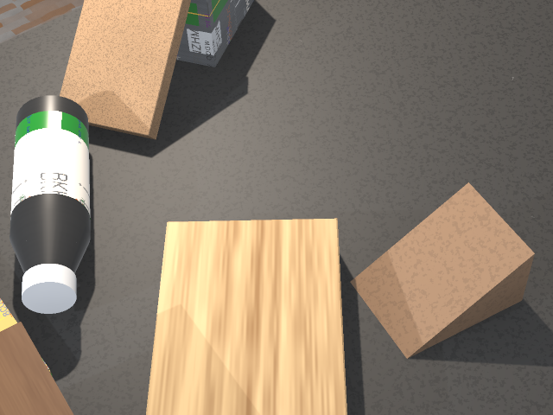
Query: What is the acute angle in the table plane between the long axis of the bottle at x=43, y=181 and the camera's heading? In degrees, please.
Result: 6 degrees
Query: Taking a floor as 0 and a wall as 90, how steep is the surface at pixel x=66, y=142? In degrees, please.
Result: 34 degrees
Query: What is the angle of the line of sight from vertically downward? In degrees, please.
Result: 41 degrees
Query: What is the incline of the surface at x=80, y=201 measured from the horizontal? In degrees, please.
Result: 62 degrees
